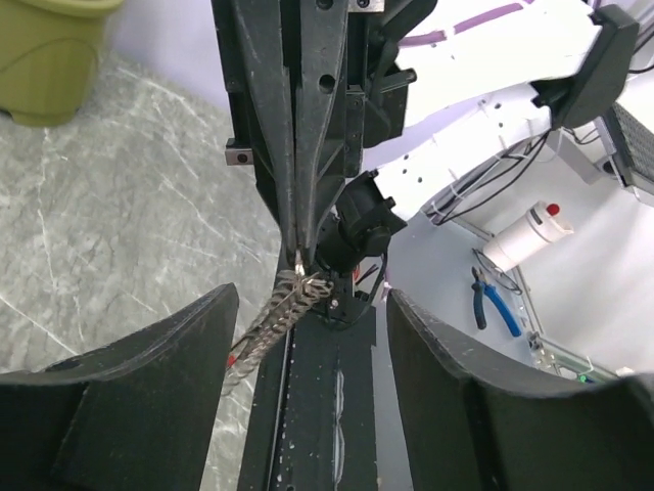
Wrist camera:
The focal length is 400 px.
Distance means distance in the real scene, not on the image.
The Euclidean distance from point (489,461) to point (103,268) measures 0.426 meters.
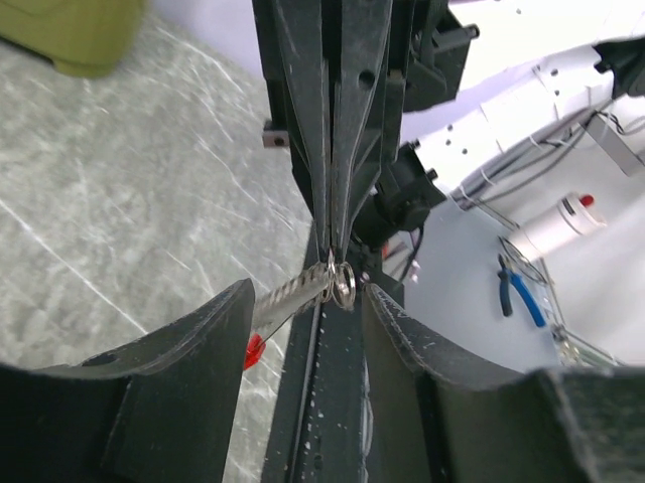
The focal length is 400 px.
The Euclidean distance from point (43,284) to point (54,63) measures 0.276 meters.
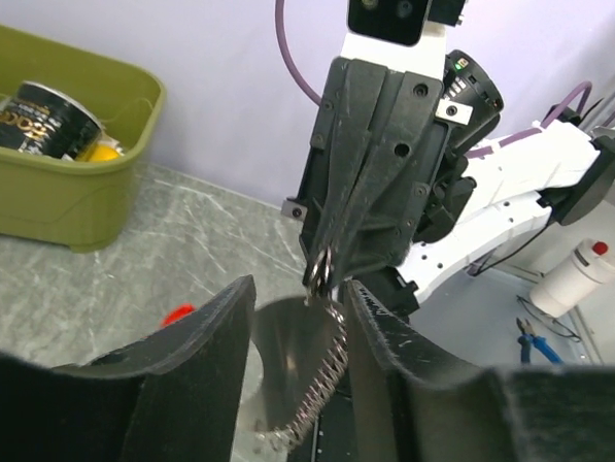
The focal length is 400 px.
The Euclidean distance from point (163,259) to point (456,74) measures 0.471 meters.
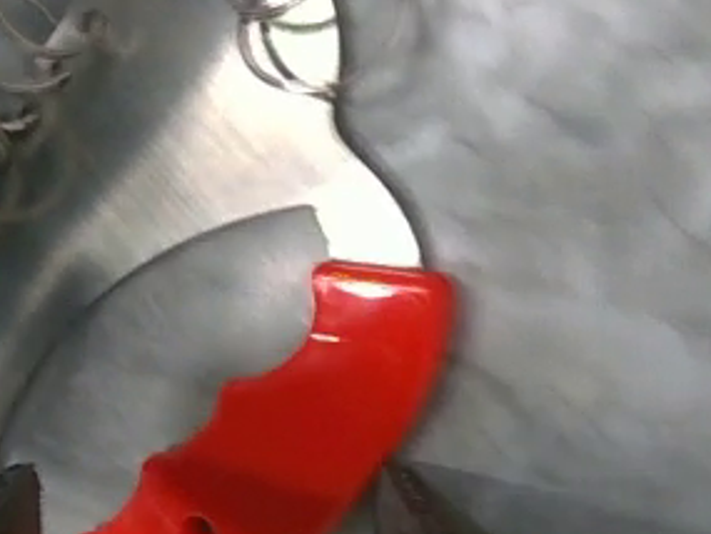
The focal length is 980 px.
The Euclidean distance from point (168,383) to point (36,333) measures 0.029 meters.
